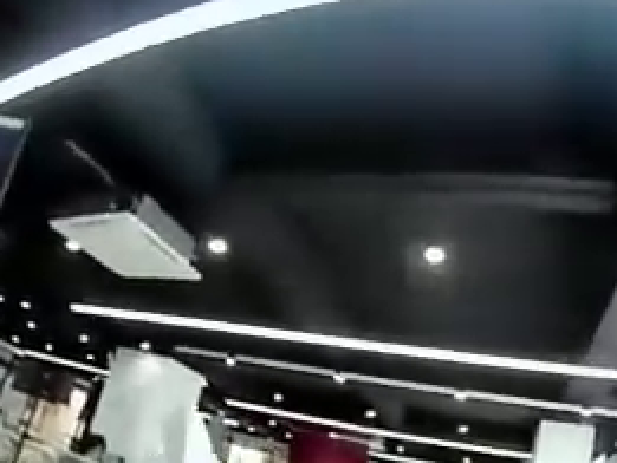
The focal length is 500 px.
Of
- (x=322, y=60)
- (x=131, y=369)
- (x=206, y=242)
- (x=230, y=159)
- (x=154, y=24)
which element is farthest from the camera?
(x=131, y=369)

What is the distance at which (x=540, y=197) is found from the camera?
2.63m

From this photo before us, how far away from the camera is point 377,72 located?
2289mm

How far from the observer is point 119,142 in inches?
121.05

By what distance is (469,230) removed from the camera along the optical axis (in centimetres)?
303.5

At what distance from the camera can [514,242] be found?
2985 mm

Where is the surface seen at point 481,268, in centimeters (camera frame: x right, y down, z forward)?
(120.3, 21.3, 331.0)

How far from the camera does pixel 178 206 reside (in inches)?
140.26

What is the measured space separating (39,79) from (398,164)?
1.92m

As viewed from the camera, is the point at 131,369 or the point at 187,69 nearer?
the point at 187,69

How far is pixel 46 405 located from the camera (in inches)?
162.96

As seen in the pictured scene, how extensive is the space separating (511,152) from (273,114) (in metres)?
1.29

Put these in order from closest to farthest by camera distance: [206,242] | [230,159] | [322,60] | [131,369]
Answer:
[322,60] → [230,159] → [206,242] → [131,369]

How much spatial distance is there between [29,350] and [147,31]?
3959 millimetres

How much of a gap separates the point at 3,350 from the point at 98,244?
1.92m

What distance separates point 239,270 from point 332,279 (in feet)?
2.60

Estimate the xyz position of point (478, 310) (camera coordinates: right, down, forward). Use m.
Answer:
(1.362, 0.570, 3.754)

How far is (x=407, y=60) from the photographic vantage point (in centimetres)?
219.1

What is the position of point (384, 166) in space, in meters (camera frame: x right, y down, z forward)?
(0.437, -0.372, 2.813)

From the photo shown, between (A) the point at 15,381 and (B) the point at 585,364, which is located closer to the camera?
(B) the point at 585,364

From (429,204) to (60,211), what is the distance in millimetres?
2644

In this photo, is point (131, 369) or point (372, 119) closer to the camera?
point (372, 119)

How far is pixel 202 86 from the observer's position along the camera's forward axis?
2579 mm
